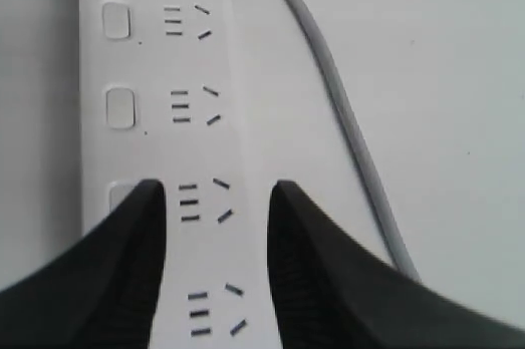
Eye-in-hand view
**Question:** Estimate the straight-line distance from the gripper tips to the switch located at (x=115, y=189).
**Answer:** Approx. 8.3 centimeters.

